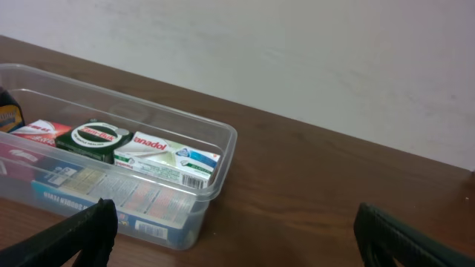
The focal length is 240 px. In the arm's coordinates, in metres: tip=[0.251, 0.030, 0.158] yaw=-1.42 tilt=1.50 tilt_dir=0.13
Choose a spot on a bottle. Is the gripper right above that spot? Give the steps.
Bottle: at (12, 122)
Going straight down, the gripper lands: below the picture
Gap right in the picture ≈ -0.261 m
Gap up in the picture ≈ 0.197 m
Picture right, in the arm's axes = (cos(yaw), sin(yaw)) = (cos(-1.42), sin(-1.42)) = (0.150, -0.989)
Picture up, in the arm's axes = (-sin(yaw), cos(yaw)) = (0.989, 0.150)
Move = gap right × picture right + gap up × picture up = -0.261 × (0.150, -0.989) + 0.197 × (0.989, 0.150) = (0.156, 0.288) m
Target = tip + move = (0.251, 0.030) + (0.156, 0.288) = (0.407, 0.318) m
Distance to move = √(0.156² + 0.288²) = 0.328 m
Lined up (within 0.02 m)? 0.328 ≥ 0.02, so no
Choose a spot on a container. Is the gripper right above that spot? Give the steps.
Container: at (58, 99)
Going straight down, the gripper lands: below the picture
Gap right in the picture ≈ -0.231 m
Gap up in the picture ≈ 0.241 m
Picture right, in the arm's axes = (cos(yaw), sin(yaw)) = (cos(-1.42), sin(-1.42)) = (0.150, -0.989)
Picture up, in the arm's axes = (-sin(yaw), cos(yaw)) = (0.989, 0.150)
Move = gap right × picture right + gap up × picture up = -0.231 × (0.150, -0.989) + 0.241 × (0.989, 0.150) = (0.204, 0.265) m
Target = tip + move = (0.251, 0.030) + (0.204, 0.265) = (0.455, 0.295) m
Distance to move = √(0.204² + 0.265²) = 0.334 m
Lined up (within 0.02 m)? 0.334 ≥ 0.02, so no
